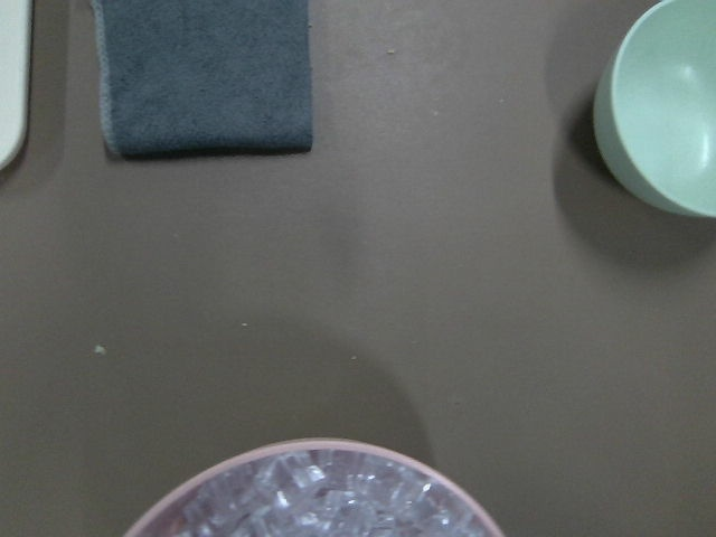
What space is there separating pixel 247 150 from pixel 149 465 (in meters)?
0.20

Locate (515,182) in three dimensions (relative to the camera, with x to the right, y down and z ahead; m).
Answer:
(0.103, -0.056, 0.343)

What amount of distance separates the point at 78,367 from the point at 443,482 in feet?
0.72

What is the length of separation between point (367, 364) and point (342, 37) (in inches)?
8.33

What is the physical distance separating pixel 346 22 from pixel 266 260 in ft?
0.54

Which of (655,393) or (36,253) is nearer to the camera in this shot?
(36,253)

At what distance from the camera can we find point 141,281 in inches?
12.28

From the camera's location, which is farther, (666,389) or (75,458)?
(666,389)

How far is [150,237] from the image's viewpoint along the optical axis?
0.31m

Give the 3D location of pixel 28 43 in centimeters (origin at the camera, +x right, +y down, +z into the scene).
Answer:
(-20.1, -13.6, 31.2)

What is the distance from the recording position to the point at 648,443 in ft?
1.11

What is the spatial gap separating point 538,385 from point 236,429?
0.19 m

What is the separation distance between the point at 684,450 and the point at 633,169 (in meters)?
0.19

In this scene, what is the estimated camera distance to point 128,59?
311 mm

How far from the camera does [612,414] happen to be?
0.34 metres

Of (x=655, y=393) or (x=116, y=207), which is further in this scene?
(x=655, y=393)

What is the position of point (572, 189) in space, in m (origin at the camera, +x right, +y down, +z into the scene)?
(0.143, -0.052, 0.347)

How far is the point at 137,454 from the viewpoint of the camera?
0.997 feet

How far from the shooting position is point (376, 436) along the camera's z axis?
1.049 feet

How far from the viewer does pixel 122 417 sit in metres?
0.30

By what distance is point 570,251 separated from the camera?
0.34 m
